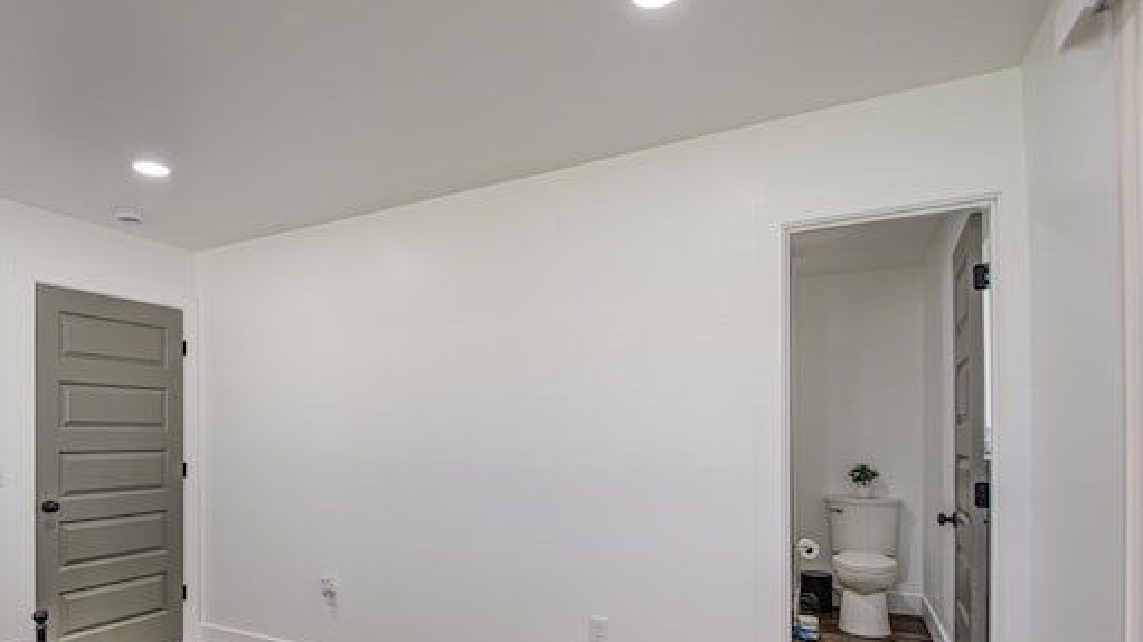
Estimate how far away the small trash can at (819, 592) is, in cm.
447.7
